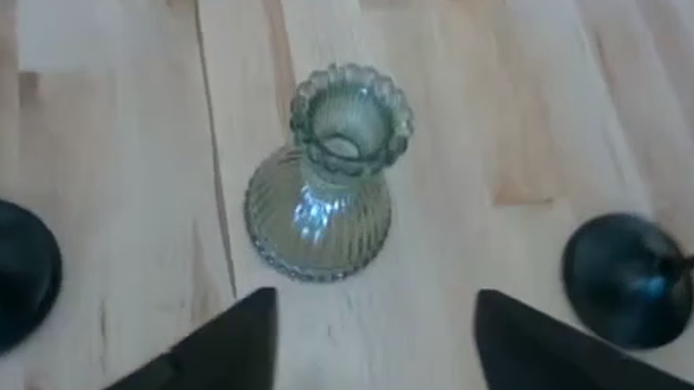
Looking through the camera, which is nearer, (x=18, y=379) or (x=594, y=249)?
(x=18, y=379)

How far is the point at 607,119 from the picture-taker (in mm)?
294

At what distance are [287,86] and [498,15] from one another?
135 mm

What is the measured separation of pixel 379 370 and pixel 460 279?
58mm

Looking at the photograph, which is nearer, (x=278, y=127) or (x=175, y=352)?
(x=175, y=352)

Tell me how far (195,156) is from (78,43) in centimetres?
8.4

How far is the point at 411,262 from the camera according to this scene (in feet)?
0.79

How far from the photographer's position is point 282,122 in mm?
257

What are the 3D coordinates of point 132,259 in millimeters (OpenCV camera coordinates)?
(-94, 28, 219)

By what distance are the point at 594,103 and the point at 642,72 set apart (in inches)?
1.70

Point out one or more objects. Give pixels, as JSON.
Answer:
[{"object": "clear glass holder", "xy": [330, 173]}]

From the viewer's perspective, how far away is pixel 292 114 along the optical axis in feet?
0.54

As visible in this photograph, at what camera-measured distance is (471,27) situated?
0.30 m

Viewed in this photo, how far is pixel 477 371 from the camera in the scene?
9.02 inches

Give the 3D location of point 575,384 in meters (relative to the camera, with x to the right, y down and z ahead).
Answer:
(0.031, 0.026, 0.070)

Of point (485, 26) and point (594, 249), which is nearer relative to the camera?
point (594, 249)

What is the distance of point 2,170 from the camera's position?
0.731ft

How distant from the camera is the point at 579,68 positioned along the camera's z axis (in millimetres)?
303
